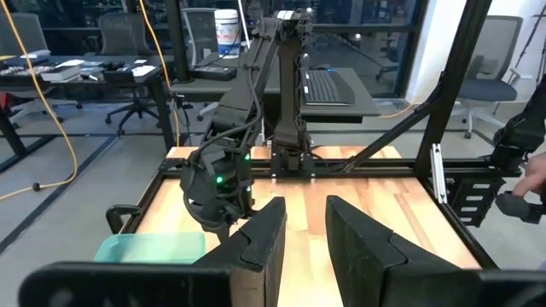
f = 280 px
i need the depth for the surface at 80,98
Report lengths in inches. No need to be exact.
~136 in

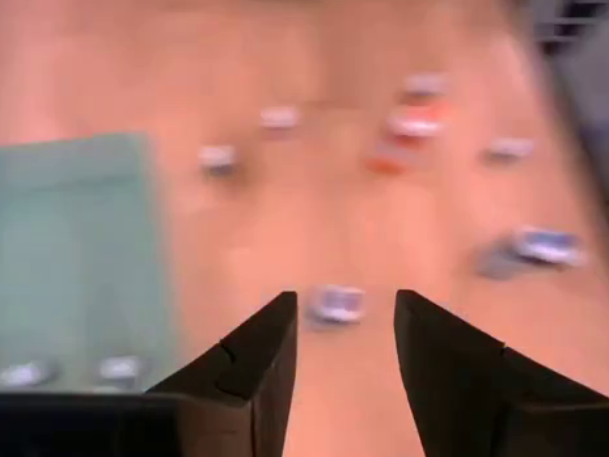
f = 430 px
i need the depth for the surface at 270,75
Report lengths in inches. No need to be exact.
~20 in

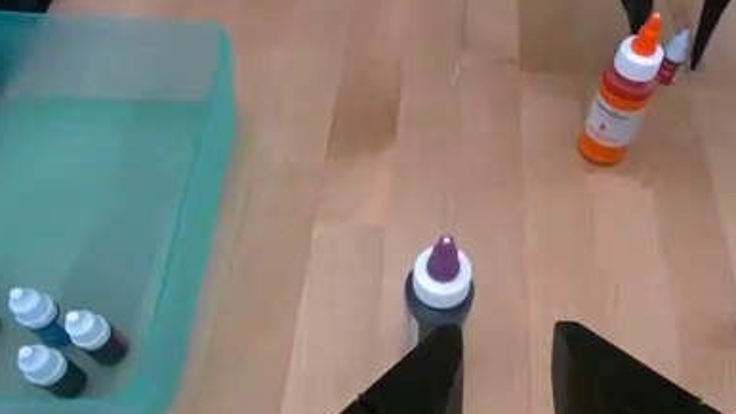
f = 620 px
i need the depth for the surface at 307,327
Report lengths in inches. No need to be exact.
~15 in

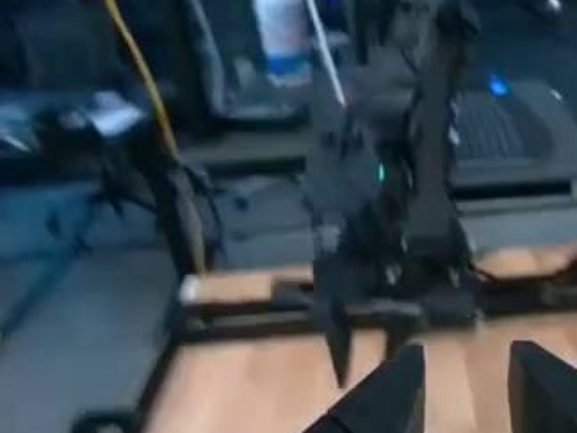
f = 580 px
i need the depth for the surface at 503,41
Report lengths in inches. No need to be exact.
~139 in

